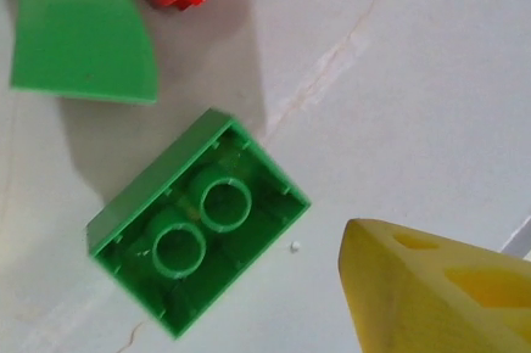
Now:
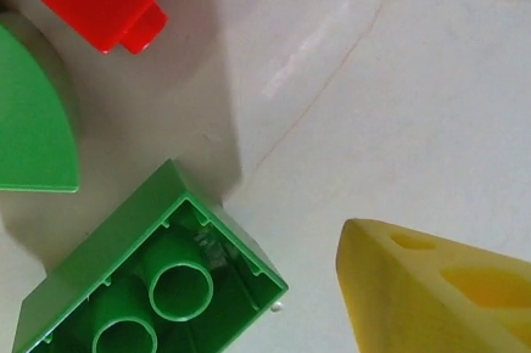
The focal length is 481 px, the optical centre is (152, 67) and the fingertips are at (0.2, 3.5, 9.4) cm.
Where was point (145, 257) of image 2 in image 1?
[195, 179]
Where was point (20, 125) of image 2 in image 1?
[116, 47]
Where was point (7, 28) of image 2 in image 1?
out of view
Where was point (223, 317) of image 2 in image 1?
[256, 230]
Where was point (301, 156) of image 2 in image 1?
[314, 114]
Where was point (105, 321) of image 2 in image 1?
[164, 227]
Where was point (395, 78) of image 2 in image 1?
[389, 53]
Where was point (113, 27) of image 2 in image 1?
out of view
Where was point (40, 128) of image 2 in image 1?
[130, 49]
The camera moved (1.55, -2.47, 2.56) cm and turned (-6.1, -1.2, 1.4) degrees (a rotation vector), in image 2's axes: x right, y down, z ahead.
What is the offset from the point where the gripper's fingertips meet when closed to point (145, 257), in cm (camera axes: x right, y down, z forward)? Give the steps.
Same point in image 1: (195, 179)
Lens distortion: small
Without the rotation = (195, 179) rotated by (6.1, 1.2, -1.4) degrees = (206, 125)
Parallax in y = 125 - 257 = -132 px
Pixels from centre = 125 - 67 = 58 px
Depth = (focal length * move down - pixels from centre * move ahead) / parallax = (481 * (-2.47) - 58 * 2.56) / (-132) = (-1188.07 - 148.48) / (-132) = -1336.55 / (-132) = 10.1 cm
Right of the camera = (x - centre x) * depth / focal length = (145 - 152) * 10.1 / 481 = -0.1 cm
Down from the camera = (y - centre y) * depth / focal length = (257 - 67) * 10.1 / 481 = 4.0 cm
From the fingertips = (right, down, depth) - fingertips = (-0.1, 4.0, 10.1) - (0.2, 3.5, 9.4) = (-0.3, 0.5, 0.7) cm
Would the fingertips close on that exact spot? maybe
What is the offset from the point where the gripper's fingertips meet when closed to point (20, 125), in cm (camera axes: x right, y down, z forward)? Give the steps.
Same point in image 1: (116, 47)
Lens distortion: small
Without the rotation = (116, 47) rotated by (6.1, 1.2, -1.4) degrees = (125, -4)
Parallax in y = -4 - 125 = -129 px
Pixels from centre = -4 - 67 = -71 px
Depth = (focal length * move down - pixels from centre * move ahead) / parallax = (481 * (-2.47) - (-71) * 2.56) / (-129) = (-1188.07 - (-181.76)) / (-129) = -1006.31 / (-129) = 7.8 cm
Right of the camera = (x - centre x) * depth / focal length = (20 - 152) * 7.8 / 481 = -2.1 cm
Down from the camera = (y - centre y) * depth / focal length = (125 - 67) * 7.8 / 481 = 0.9 cm
From the fingertips = (right, down, depth) - fingertips = (-2.1, 0.9, 7.8) - (0.2, 3.5, 9.4) = (-2.3, -2.6, -1.6) cm
Would the fingertips close on that exact spot? no
